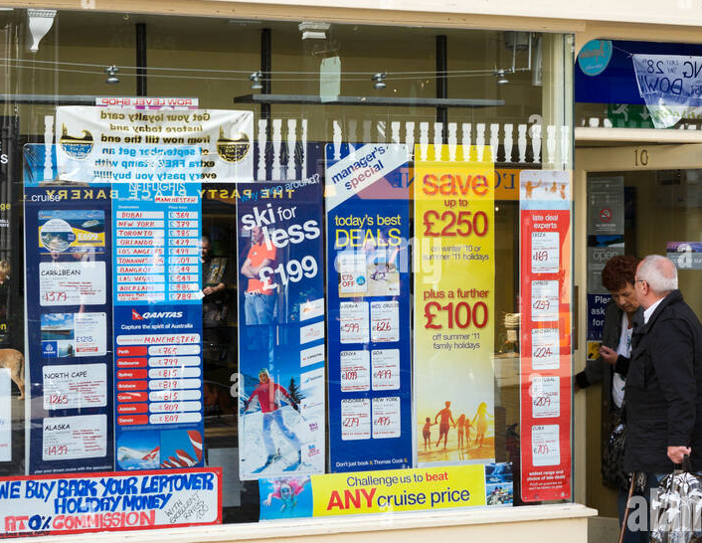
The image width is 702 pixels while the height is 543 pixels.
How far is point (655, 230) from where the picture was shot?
8.34 m

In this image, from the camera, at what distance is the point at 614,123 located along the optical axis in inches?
306

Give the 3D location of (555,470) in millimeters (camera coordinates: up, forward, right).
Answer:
(-1145, 7417, 1173)

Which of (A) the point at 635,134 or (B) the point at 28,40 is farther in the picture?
(A) the point at 635,134

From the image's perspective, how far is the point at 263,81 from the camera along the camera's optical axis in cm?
694

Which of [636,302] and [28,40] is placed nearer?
[28,40]

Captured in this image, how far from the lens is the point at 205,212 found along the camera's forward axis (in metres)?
6.88

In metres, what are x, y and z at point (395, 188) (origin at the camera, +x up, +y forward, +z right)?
(0.46, 7.23, 0.25)

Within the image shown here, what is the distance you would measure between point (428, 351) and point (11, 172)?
8.00 feet

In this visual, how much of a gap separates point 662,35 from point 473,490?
2897mm

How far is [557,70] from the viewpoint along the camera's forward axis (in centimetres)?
741

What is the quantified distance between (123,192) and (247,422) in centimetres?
138

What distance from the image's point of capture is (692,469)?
718 centimetres

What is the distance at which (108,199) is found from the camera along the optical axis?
671 centimetres

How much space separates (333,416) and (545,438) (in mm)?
1264

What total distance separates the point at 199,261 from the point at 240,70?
3.38 ft

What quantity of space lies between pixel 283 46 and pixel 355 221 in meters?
1.02

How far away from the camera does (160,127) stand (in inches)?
268

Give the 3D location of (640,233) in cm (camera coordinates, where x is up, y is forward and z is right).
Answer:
(25, 840, 188)

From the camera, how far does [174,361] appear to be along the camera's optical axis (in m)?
6.82
